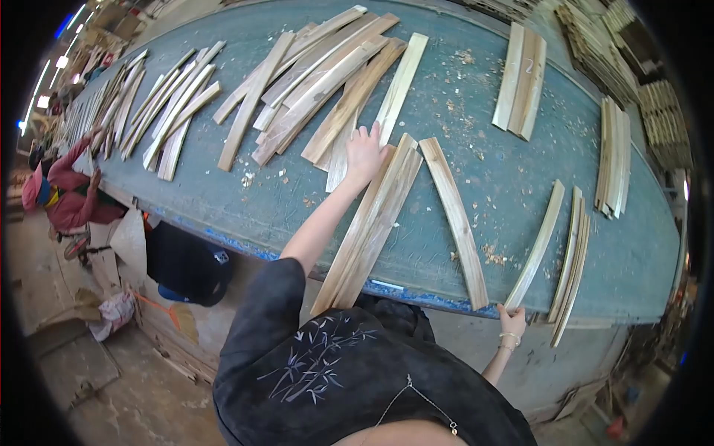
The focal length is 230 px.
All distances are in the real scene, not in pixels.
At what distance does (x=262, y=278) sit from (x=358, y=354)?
0.505 feet

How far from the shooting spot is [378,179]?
475mm

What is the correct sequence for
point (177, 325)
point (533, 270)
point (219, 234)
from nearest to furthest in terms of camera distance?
point (533, 270)
point (219, 234)
point (177, 325)

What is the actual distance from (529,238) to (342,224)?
0.50 meters

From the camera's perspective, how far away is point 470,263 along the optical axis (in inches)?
18.23

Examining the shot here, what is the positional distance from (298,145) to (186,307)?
180.0cm

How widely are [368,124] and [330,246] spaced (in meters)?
0.30

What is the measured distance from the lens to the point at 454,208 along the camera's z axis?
47.3 centimetres

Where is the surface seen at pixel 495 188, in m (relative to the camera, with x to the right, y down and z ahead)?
(0.347, -0.092, 0.493)

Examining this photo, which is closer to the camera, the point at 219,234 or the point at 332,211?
the point at 332,211

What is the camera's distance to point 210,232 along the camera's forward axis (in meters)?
0.58

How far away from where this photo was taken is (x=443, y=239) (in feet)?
1.68

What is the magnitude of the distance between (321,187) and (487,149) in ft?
1.40

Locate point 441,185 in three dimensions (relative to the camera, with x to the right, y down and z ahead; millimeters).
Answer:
(188, -87, 478)

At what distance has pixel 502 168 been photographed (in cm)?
48.6

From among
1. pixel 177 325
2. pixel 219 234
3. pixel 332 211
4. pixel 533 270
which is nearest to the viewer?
pixel 332 211

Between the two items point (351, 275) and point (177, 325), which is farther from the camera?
point (177, 325)

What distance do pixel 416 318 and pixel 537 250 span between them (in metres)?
0.36

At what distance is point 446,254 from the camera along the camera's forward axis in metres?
0.51

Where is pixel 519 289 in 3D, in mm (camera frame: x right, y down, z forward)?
(393, 156, 436)

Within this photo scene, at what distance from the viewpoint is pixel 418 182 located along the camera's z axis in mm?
510

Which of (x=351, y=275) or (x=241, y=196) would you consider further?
(x=241, y=196)

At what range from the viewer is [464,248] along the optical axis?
0.47 metres
